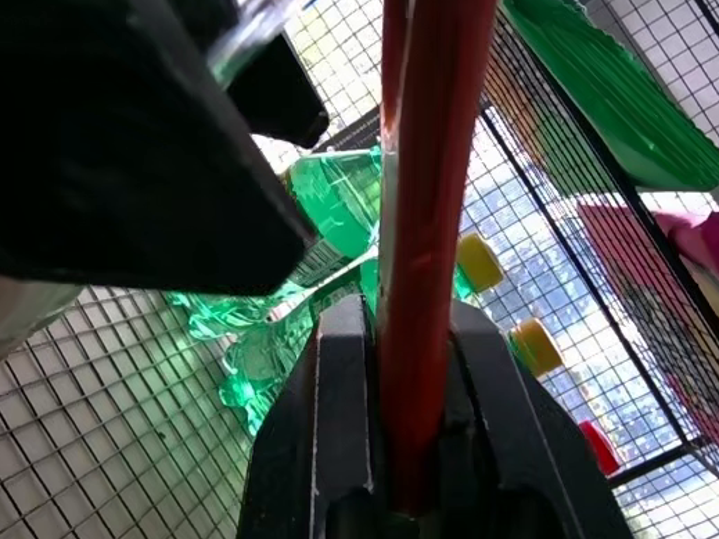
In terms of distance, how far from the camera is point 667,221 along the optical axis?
6.80 inches

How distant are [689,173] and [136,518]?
0.219 m

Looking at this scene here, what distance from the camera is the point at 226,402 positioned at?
0.297 m

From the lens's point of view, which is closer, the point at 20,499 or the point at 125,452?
the point at 20,499

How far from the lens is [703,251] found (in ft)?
0.527

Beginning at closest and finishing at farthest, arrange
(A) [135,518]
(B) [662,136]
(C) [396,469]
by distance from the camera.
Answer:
(C) [396,469] < (B) [662,136] < (A) [135,518]

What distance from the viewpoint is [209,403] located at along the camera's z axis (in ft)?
0.950

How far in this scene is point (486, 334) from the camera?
3.07 inches

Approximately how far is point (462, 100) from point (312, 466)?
0.135ft

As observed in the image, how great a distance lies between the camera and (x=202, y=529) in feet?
0.765

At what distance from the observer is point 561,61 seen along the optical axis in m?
0.158

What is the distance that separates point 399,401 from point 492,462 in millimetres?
12

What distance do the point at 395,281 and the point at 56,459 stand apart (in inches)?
7.21

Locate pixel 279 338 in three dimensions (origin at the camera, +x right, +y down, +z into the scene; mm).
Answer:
(-43, 37, 294)

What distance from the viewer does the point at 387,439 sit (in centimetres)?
6.6

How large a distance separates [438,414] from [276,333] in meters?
0.240

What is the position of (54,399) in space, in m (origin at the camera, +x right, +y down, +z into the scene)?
(-0.115, 0.049, 0.201)

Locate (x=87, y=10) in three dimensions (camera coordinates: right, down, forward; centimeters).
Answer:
(-1.8, -1.7, 3.5)

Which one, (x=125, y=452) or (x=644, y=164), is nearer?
(x=644, y=164)

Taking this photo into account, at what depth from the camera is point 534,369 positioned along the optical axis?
0.299 meters

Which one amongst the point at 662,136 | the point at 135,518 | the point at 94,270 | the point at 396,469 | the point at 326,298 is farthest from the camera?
the point at 326,298

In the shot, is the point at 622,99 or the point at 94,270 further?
the point at 622,99
